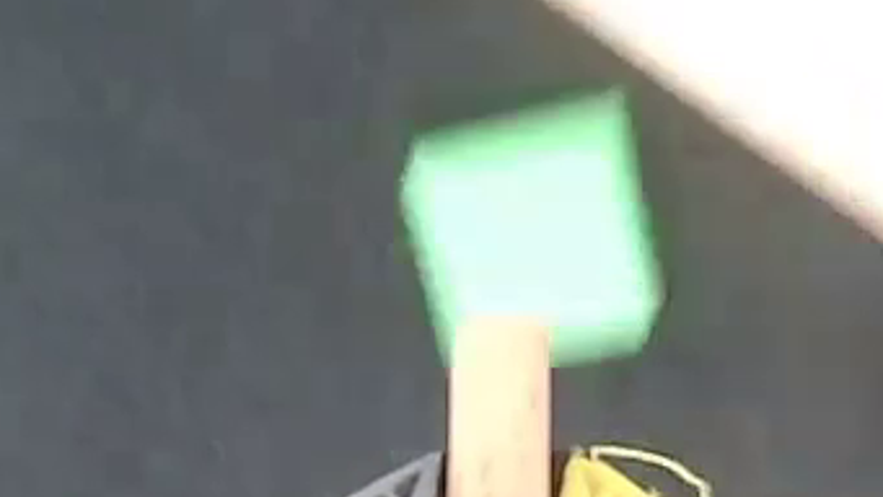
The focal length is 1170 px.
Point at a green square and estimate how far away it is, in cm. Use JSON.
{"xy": [521, 203], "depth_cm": 19.2}
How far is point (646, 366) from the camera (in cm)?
20.6
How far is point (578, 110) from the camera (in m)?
0.188
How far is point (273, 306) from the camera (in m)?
0.207
